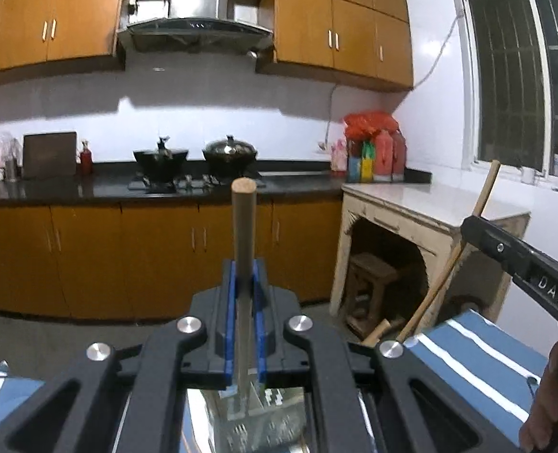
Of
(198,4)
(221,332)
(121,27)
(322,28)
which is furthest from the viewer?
(322,28)

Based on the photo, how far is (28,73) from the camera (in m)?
1.096

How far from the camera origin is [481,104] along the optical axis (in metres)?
1.451

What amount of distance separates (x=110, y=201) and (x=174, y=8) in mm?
1115

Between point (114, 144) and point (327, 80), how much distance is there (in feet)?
5.025

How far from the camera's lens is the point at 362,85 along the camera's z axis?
1.976 meters

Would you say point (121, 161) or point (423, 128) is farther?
point (423, 128)

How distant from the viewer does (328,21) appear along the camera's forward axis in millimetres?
1482

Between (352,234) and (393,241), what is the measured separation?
0.341 metres

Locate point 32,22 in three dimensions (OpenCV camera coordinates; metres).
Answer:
(-1.329, -1.096, 0.864)

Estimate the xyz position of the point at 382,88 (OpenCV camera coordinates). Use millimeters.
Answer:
(841, -1044, 2012)

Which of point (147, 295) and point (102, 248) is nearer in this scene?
point (102, 248)

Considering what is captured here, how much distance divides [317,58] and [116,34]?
115.9 cm

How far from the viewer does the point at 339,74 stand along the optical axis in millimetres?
1707

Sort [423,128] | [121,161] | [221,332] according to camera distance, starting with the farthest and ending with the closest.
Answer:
[423,128]
[121,161]
[221,332]

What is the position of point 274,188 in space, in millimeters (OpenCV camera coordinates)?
(-24, -197, 1540)

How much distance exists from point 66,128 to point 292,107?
61.44 inches

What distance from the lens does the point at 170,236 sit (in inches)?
53.05

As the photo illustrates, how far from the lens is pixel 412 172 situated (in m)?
1.986

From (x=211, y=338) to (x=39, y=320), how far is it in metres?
1.862

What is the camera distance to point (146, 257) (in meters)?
1.337

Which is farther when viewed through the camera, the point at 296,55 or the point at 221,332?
the point at 296,55

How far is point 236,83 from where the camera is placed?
1756 millimetres
